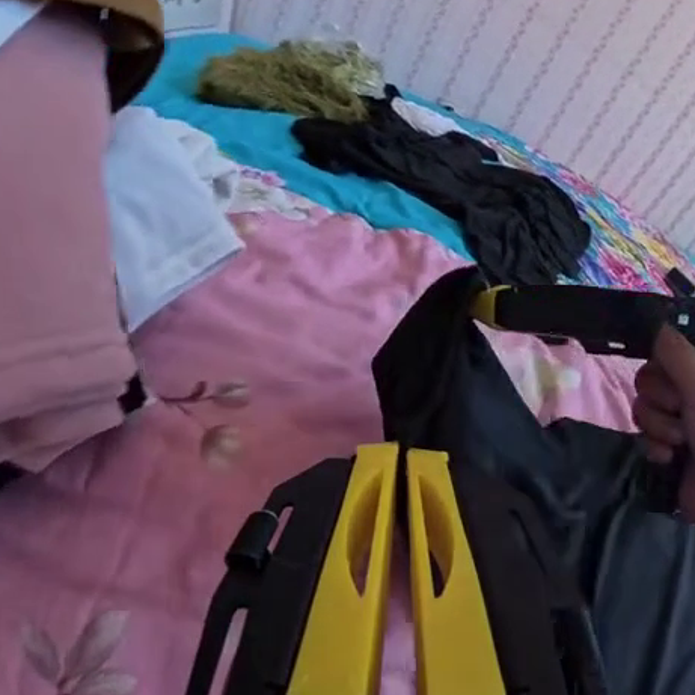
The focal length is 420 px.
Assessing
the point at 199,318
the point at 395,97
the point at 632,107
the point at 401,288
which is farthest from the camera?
the point at 632,107

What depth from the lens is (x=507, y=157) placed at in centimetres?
112.2

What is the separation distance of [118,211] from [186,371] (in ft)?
0.384

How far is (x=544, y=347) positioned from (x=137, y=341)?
40.4 cm

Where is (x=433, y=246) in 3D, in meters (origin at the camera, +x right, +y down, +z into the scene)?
(0.103, -0.128, 0.524)

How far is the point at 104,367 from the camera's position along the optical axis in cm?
14.1

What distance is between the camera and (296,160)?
24.70 inches

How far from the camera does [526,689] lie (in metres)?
0.048

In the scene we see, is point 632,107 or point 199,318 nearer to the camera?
point 199,318

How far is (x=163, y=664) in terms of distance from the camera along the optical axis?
0.164m

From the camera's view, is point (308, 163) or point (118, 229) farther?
point (308, 163)

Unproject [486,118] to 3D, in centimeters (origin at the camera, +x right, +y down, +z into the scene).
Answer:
(45.9, -84.6, 139.7)

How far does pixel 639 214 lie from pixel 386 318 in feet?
5.260

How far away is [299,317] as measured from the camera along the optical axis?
0.361m

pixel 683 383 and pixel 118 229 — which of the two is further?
pixel 118 229

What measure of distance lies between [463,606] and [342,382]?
0.869ft

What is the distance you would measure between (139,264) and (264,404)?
12.5cm

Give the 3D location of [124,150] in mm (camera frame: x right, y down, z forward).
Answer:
(-152, -138, 261)

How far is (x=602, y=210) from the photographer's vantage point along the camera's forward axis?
45.45 inches

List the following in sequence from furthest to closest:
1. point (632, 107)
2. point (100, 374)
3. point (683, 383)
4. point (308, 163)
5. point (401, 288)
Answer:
point (632, 107) > point (308, 163) > point (401, 288) > point (683, 383) > point (100, 374)

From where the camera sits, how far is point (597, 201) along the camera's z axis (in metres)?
1.222

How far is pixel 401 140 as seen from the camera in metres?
0.726

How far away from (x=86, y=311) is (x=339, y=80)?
36.43 inches
